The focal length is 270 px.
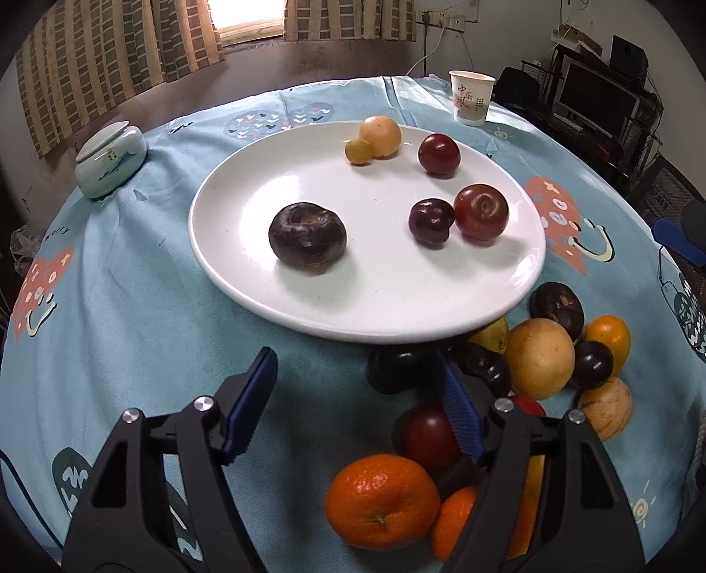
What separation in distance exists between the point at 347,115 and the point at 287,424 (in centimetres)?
38.3

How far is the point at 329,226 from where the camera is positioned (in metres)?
0.152

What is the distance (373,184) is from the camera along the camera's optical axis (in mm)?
225

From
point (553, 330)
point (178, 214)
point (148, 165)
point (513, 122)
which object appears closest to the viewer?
point (553, 330)

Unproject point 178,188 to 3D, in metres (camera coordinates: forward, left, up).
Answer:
(0.241, 0.191, 0.100)

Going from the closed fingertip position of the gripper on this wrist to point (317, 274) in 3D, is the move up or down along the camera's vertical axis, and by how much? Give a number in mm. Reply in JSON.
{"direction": "up", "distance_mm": 37}

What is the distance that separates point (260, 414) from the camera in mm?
91

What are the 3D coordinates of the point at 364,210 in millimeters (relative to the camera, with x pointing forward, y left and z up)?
(201, -9, 52)

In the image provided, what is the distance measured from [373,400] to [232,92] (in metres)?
1.058

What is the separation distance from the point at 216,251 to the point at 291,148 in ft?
0.480

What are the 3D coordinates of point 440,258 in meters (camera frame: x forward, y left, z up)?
(0.171, -0.057, 0.013)

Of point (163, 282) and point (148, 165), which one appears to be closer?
point (163, 282)

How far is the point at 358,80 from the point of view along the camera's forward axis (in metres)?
0.446

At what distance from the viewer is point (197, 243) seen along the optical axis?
0.137m

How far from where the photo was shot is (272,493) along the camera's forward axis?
94 mm

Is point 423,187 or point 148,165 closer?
point 423,187

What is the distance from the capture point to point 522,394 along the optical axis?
4.32 inches

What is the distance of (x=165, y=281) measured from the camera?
16.7 cm

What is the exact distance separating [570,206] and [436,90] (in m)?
0.384

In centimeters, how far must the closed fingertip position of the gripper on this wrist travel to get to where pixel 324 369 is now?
1.8

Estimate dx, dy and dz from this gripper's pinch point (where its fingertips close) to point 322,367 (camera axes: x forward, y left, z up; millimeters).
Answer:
(4, 15, -11)

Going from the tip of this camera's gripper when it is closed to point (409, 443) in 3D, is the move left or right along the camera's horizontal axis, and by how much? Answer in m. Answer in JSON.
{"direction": "right", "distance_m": 0.024}

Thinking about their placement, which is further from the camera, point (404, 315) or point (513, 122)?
point (513, 122)

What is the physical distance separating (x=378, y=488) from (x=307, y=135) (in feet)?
0.939

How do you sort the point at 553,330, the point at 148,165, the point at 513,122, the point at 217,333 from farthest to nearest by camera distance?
the point at 513,122
the point at 148,165
the point at 217,333
the point at 553,330

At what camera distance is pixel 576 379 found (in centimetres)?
10.6

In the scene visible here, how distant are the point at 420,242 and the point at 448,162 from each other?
0.099 m
